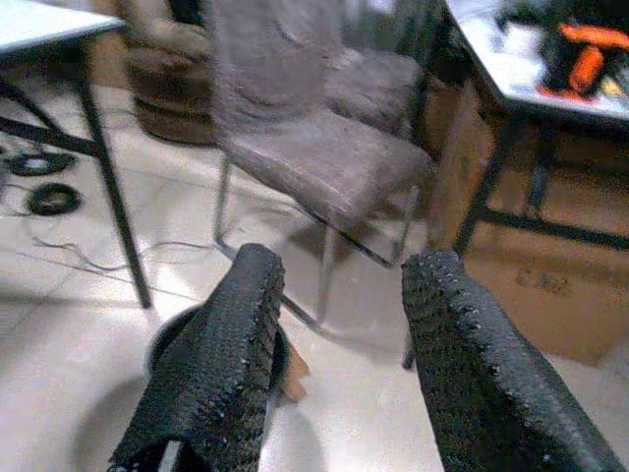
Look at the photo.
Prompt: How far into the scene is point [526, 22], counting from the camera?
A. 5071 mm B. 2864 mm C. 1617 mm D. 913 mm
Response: D.

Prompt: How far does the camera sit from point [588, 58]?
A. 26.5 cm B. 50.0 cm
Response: B.

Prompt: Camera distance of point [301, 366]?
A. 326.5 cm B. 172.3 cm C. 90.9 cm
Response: C.

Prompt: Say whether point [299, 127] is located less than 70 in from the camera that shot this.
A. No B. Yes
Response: B.

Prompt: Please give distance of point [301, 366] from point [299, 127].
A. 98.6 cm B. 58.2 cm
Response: B.

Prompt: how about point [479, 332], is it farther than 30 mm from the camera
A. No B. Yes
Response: B.

